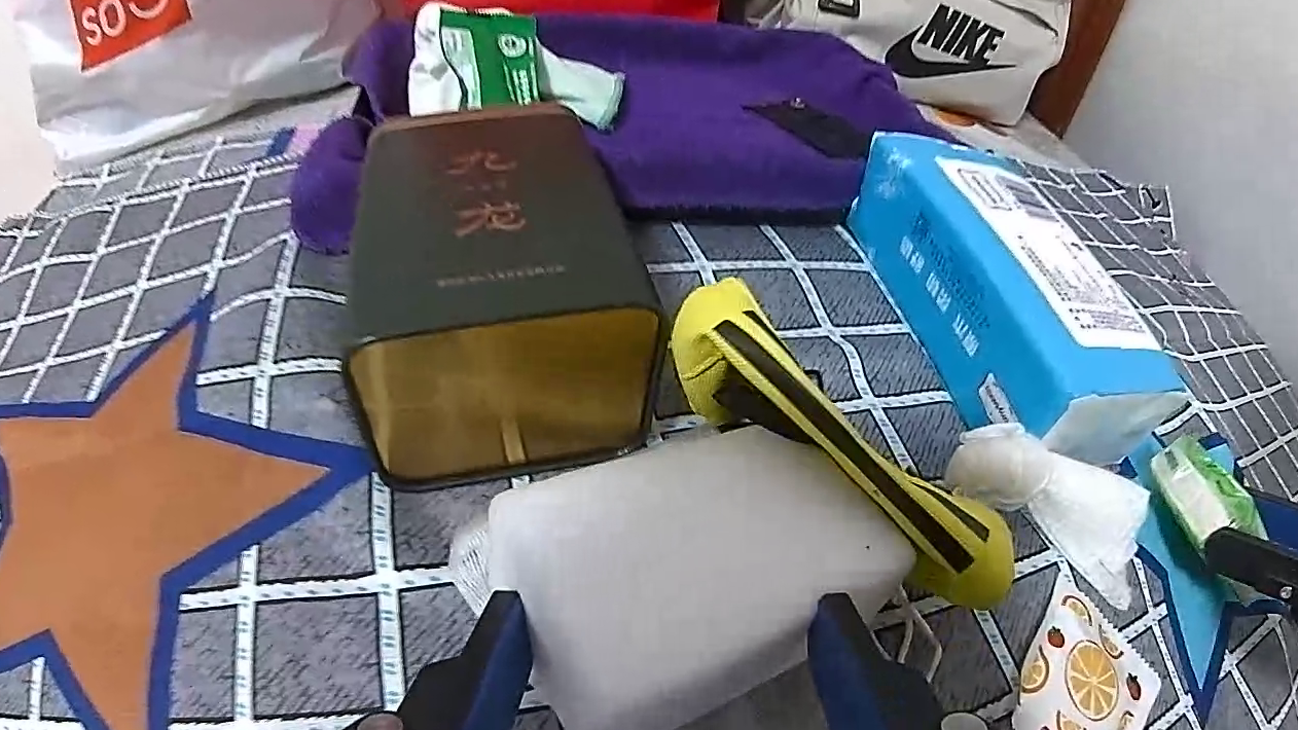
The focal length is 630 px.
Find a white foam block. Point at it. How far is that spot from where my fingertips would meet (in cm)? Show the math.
Where the fingertips would meet: pixel (668, 611), depth: about 13.1 cm
White foam block: pixel (671, 574), depth: about 11.5 cm
Ahead = object depth - fingertip depth = 11.5 - 13.1 = -1.6 cm
Right of the fingertips: about 0.0 cm
Down from the fingertips: about -1.1 cm
Distance = sqrt(ahead^2 + right^2 + down^2) = sqrt((-1.6)^2 + 0.0^2 + (-1.1)^2) = 1.9 cm
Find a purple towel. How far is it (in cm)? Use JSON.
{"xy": [688, 151], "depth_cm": 24.8}
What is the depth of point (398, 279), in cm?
13.9
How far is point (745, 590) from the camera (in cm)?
11.6
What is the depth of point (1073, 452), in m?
0.203
